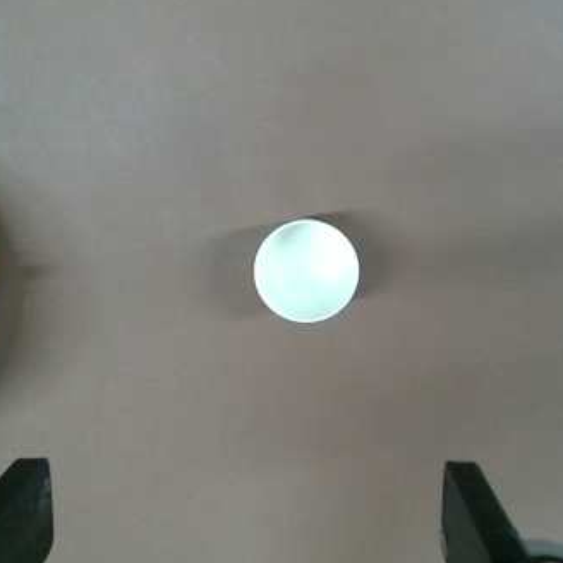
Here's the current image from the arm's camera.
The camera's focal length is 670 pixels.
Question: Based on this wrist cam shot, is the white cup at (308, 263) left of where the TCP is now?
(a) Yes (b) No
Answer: b

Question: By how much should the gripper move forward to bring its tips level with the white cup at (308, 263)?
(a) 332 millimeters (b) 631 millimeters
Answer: a

